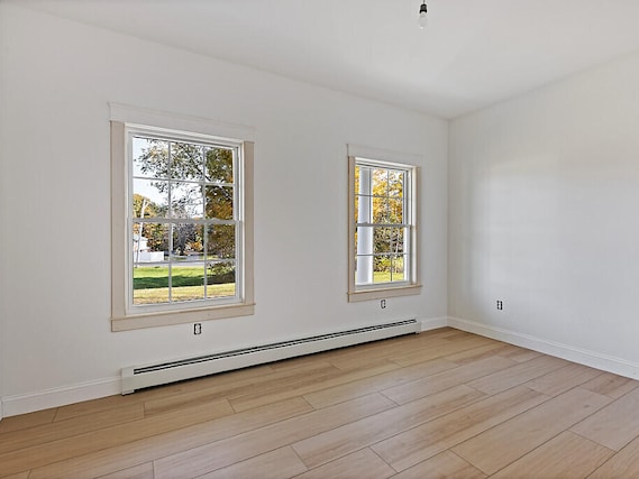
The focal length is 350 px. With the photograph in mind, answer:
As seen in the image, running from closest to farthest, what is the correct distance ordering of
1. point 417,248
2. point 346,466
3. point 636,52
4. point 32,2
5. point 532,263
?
point 346,466 → point 32,2 → point 636,52 → point 532,263 → point 417,248

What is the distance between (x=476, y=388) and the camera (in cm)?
287

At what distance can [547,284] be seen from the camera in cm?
374

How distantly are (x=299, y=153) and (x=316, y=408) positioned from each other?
245cm

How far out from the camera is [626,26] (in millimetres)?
2659

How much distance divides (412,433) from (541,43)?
10.7ft

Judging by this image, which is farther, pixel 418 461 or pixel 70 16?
pixel 70 16

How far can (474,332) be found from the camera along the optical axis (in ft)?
14.8

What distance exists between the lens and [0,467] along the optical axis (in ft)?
6.51

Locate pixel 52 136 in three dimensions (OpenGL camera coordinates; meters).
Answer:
(-1.99, 0.77, -2.68)

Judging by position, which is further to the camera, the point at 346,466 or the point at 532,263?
the point at 532,263

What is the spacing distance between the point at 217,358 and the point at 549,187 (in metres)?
3.82

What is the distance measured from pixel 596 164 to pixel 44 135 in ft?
15.6

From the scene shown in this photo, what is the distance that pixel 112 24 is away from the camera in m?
2.78

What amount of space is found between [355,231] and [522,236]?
194cm

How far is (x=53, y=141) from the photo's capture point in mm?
2682

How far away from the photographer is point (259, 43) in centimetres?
301

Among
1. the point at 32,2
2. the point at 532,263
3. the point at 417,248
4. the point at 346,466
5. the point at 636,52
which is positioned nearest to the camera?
the point at 346,466

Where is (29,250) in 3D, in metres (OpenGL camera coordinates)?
(-2.10, -0.08, -2.61)

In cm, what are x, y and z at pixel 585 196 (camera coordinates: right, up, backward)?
(265, 42, -339)

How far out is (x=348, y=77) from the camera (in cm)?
363

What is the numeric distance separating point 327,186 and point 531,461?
290 centimetres
